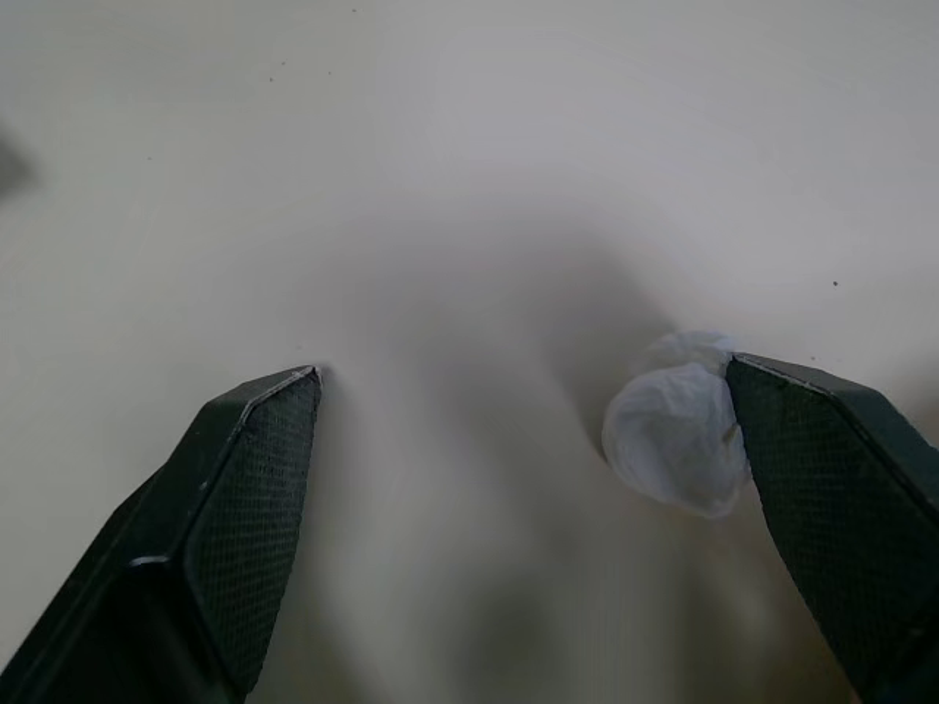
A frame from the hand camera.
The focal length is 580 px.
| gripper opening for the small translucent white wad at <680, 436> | 23 millimetres. |
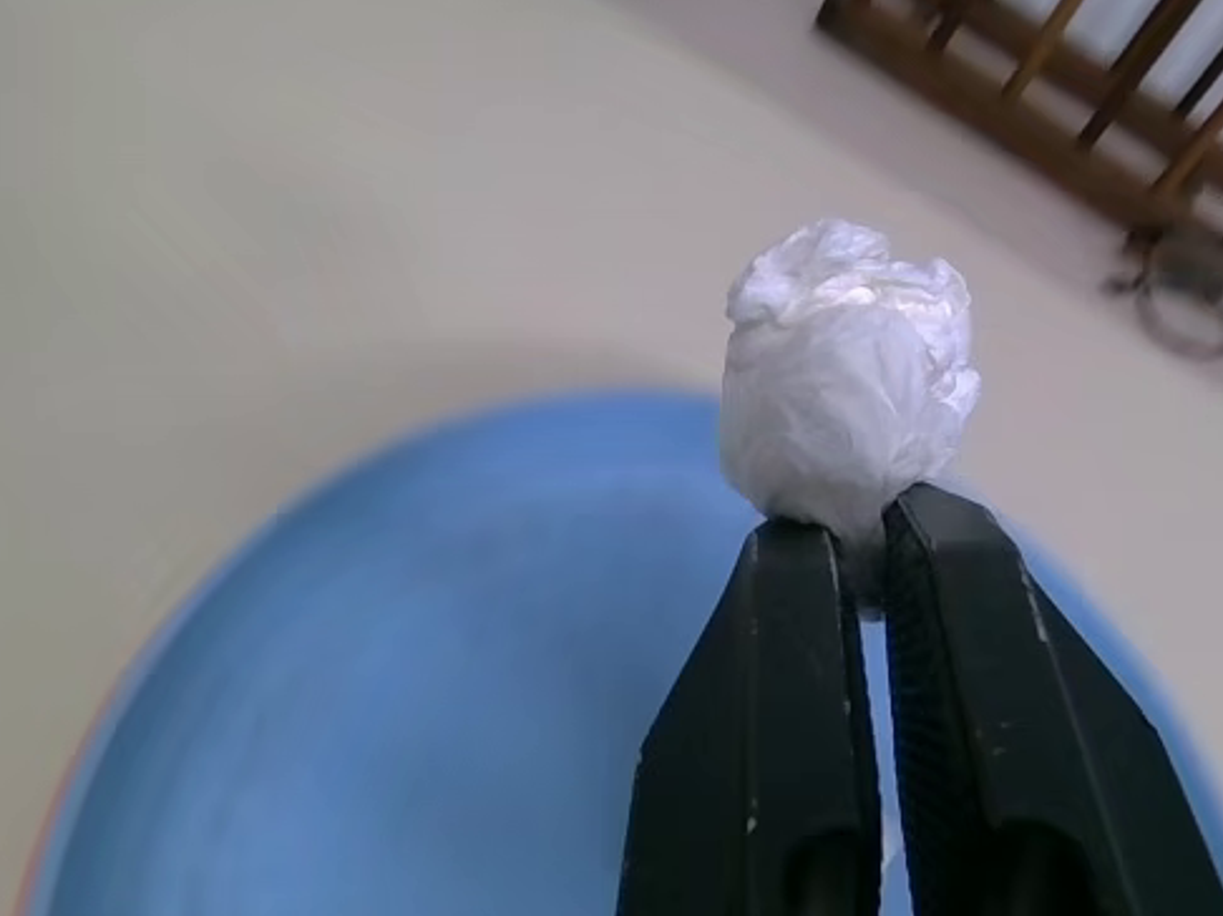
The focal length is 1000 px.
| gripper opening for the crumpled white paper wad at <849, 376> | 25 millimetres. |
